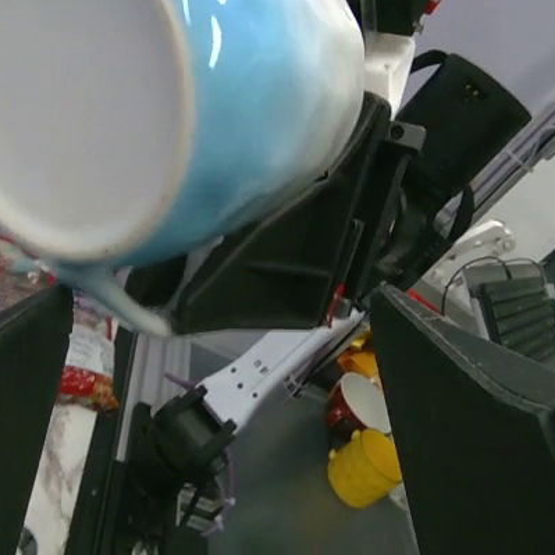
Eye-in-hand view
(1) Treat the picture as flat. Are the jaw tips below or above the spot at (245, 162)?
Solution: Below.
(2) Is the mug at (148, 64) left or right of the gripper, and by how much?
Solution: Left by 0.010 m.
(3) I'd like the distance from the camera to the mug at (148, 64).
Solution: Around 0.096 m.
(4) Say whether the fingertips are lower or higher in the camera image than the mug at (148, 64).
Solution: Lower.
